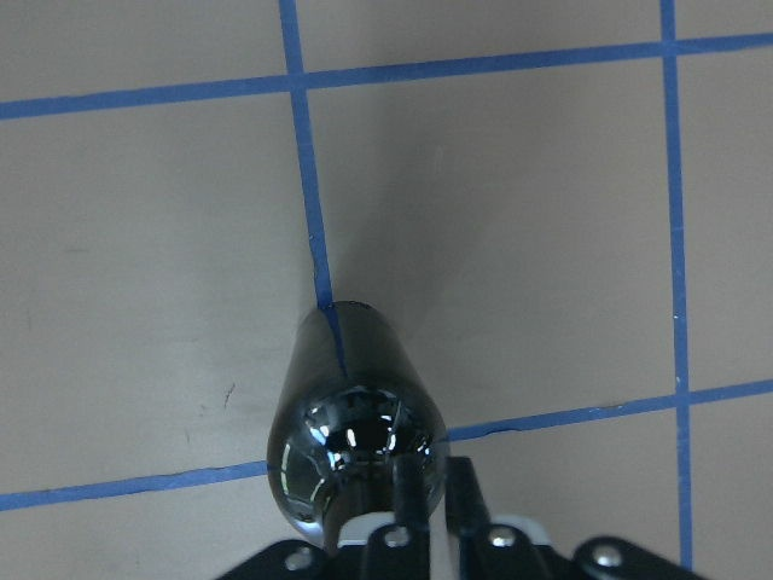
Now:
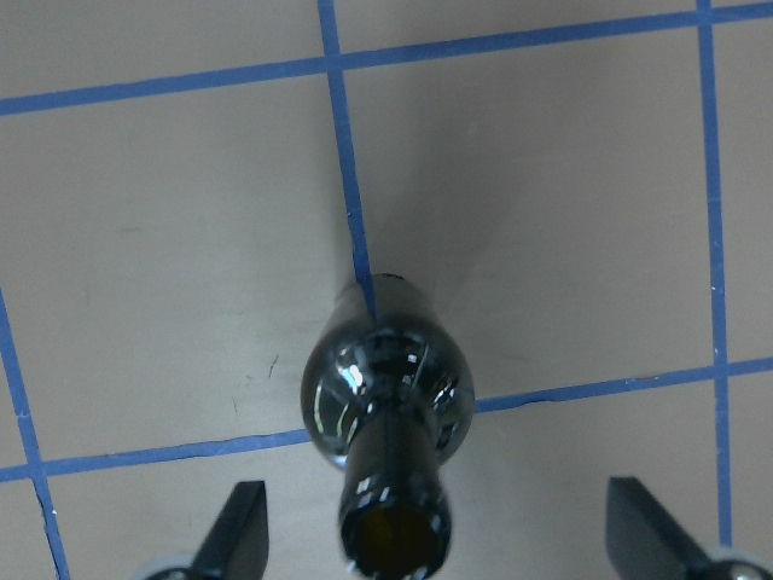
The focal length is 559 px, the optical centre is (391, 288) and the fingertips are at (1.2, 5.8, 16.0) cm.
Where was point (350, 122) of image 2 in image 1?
[314, 143]
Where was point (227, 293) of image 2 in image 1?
[181, 318]
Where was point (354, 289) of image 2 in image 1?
[317, 318]
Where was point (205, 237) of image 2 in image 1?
[158, 259]
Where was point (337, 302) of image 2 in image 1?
[299, 331]
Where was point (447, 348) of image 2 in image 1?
[419, 400]
